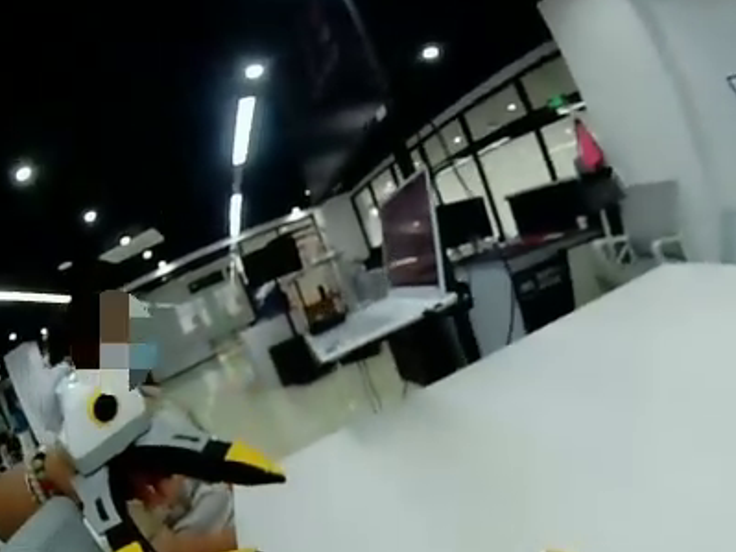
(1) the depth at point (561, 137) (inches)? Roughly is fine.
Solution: Around 127 inches.
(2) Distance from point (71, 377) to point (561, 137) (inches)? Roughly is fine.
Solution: approx 152 inches
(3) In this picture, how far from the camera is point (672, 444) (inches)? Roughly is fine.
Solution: 10 inches.
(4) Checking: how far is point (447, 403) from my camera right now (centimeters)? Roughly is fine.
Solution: 53 centimeters from the camera.
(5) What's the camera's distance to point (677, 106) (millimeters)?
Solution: The depth is 1558 millimeters.
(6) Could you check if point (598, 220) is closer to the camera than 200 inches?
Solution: Yes
